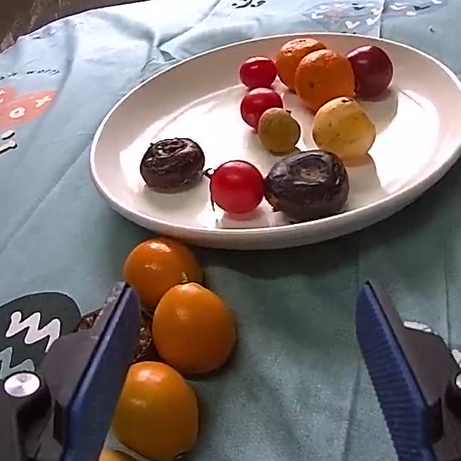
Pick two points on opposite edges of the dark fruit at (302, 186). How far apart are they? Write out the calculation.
True span ≈ 4.5 cm
Edge pixels: (265, 191), (348, 180)
Span in pixels = √((348 - 265)² + (191 - 180)²) = 84 px
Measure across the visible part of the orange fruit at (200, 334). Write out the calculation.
True span ≈ 3.7 cm
Edge pixels: (156, 308), (231, 352)
Span in pixels = √((231 - 156)² + (352 - 308)²) = 87 px
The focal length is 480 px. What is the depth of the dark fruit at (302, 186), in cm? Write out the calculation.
Depth = focal length · true span / span in pixels = 480 · 4.5 / 84 = 25.7 cm
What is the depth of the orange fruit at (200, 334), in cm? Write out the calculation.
Depth = focal length · true span / span in pixels = 480 · 3.7 / 87 = 20.4 cm
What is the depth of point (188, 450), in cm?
16.5
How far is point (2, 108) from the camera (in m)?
0.462
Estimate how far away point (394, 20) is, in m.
0.435
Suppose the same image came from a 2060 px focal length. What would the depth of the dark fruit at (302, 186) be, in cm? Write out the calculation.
Depth = focal length · true span / span in pixels = 2060 · 4.5 / 84 = 110.4 cm
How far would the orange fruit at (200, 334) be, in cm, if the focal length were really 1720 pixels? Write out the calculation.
Depth = focal length · true span / span in pixels = 1720 · 3.7 / 87 = 73.1 cm
